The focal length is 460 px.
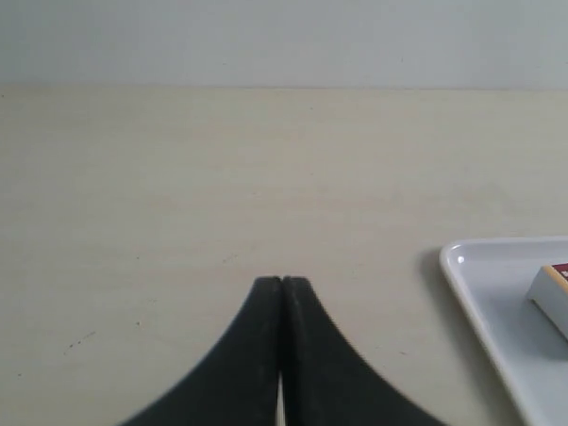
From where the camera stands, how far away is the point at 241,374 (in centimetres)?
7.5

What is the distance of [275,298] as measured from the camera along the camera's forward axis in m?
0.103

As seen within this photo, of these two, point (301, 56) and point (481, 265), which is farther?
point (301, 56)

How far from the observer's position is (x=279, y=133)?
555 millimetres

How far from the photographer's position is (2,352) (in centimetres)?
30.4

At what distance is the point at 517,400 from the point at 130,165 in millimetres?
394

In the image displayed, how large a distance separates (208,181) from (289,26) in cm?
26.8

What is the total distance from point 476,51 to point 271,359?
67.8cm

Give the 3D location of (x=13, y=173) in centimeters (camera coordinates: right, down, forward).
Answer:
(-26.9, -3.9, 46.4)

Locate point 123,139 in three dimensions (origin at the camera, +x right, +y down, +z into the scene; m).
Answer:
(-0.184, -0.084, 0.527)

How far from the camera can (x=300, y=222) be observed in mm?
421

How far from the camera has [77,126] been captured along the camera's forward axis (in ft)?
1.794

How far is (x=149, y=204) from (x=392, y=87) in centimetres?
41.4

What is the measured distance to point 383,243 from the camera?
1.326ft

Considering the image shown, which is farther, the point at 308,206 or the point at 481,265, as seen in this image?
the point at 308,206

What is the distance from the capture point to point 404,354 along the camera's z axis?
316 millimetres

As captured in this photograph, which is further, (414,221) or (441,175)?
(441,175)

